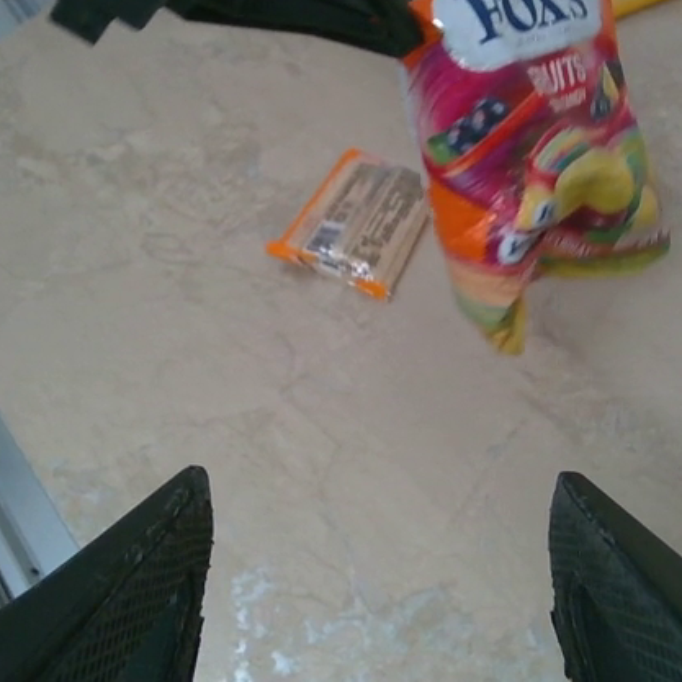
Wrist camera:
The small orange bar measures 73 mm across.
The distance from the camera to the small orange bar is 380 mm.
